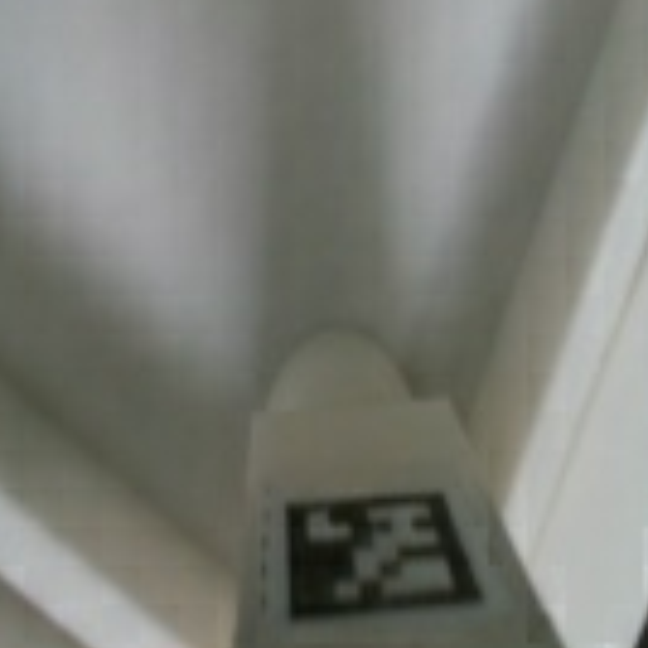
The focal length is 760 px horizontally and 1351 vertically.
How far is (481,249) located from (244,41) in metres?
0.048

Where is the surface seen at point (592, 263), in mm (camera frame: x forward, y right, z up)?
(118, 42, 5)

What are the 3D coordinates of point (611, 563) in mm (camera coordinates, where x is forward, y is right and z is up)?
(124, 47, -22)

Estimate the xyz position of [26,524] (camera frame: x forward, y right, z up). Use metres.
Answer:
(0.113, -0.043, -0.017)

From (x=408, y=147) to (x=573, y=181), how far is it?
0.095 feet

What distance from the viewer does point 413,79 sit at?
13.7 cm

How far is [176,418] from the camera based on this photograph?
13.8 centimetres

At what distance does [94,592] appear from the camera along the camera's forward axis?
0.375 feet

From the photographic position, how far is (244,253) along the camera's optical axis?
0.448 ft

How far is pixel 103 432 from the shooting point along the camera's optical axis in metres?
0.136

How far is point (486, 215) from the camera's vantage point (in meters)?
0.141

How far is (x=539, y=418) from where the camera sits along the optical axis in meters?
0.120

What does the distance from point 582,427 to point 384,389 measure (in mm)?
34

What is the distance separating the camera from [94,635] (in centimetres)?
11.5

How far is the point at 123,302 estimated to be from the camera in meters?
0.135

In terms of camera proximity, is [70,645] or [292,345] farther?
[292,345]

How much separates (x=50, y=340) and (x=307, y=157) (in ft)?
0.158

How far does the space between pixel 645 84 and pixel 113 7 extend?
8.7cm

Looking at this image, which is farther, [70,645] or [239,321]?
[239,321]
